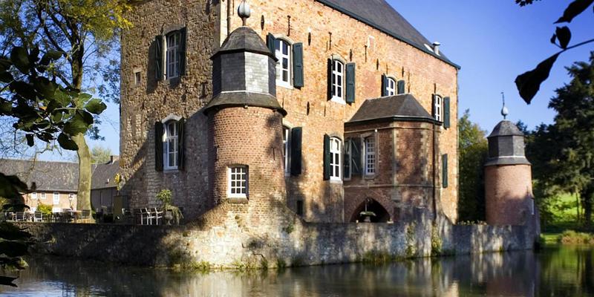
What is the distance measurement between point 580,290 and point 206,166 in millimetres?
10528

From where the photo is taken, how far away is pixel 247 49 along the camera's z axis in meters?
16.0

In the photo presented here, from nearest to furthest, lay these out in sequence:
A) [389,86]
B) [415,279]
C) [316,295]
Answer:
[316,295], [415,279], [389,86]

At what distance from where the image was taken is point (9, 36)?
20.7m

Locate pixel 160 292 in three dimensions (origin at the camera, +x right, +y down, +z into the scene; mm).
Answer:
(-2322, 2435, 10734)

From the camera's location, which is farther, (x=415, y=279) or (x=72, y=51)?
(x=72, y=51)

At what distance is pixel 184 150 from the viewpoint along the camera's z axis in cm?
1920

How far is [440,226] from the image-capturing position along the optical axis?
20.2 m

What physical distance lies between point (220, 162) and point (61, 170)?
144ft

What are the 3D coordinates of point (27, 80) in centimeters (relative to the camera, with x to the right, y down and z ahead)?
(-92, -23, 216)

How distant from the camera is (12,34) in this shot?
68.2ft

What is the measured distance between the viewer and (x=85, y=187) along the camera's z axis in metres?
22.1

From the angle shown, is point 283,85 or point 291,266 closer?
point 291,266

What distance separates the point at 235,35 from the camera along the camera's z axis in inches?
651

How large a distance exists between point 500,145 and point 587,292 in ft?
55.2

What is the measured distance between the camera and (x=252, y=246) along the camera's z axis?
589 inches

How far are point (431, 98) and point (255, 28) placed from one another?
36.4ft

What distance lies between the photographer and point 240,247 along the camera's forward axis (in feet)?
48.9

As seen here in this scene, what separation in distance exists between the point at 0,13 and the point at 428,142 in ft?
47.5

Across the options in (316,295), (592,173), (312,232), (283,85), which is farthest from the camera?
(592,173)

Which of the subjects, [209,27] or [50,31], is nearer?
[209,27]

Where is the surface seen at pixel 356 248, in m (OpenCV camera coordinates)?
(1.63, 2.72, 17.23)

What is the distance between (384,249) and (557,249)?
12513 millimetres
